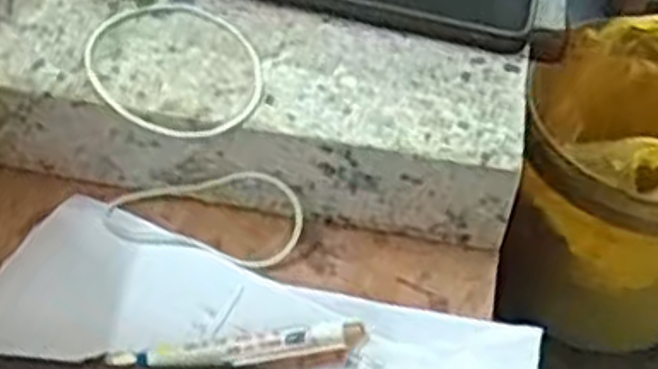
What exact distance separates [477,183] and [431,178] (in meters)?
0.02

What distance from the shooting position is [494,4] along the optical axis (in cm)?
47.9

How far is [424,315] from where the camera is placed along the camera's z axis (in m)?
0.43

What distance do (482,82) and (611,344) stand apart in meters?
0.86

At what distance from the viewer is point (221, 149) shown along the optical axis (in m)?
0.44

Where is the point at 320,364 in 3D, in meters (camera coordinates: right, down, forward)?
(-0.003, 0.067, 0.415)

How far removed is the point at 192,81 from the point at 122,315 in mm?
97

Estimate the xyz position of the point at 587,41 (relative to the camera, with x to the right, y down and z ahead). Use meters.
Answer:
(0.285, -0.157, 1.193)

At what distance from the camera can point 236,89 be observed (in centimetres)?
43.8

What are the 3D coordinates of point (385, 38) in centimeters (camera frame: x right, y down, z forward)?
(2.4, -6.2, 46.0)

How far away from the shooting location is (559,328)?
1.25 m

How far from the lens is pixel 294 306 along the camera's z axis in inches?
17.08

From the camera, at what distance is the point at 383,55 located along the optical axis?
0.46m

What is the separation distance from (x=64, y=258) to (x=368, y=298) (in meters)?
0.12

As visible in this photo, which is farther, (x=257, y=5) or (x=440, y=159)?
(x=257, y=5)

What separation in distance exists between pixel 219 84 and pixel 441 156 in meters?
0.09

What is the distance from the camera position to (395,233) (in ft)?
1.50

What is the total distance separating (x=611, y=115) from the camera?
4.106 feet

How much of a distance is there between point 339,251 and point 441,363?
6.5 centimetres
